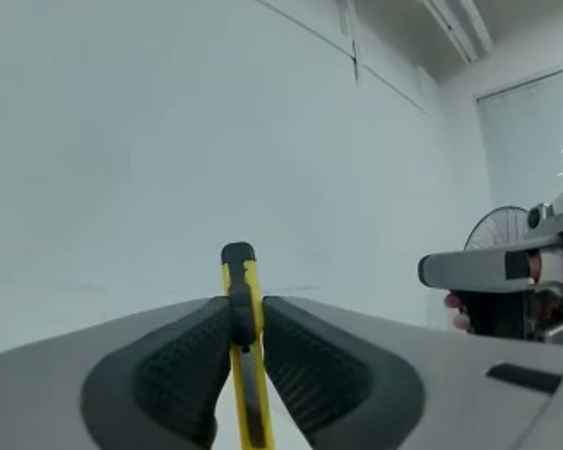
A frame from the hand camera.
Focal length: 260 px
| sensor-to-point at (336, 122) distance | 1043 mm |
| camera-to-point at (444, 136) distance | 1923 mm |
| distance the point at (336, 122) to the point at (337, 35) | 547 mm |
